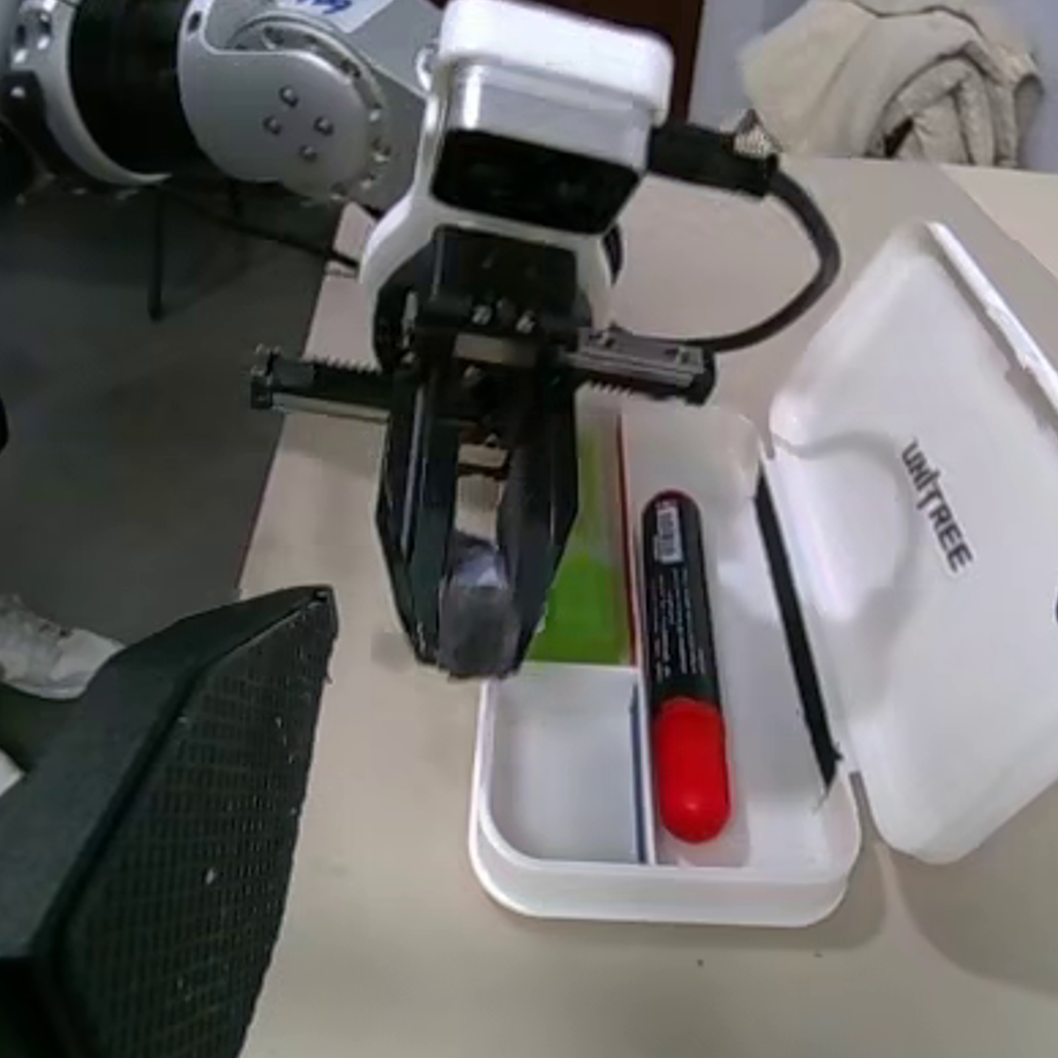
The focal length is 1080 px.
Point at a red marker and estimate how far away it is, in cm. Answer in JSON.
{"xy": [691, 748], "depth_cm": 25.9}
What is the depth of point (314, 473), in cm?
35.0
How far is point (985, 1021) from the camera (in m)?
0.226
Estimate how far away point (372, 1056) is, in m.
0.207
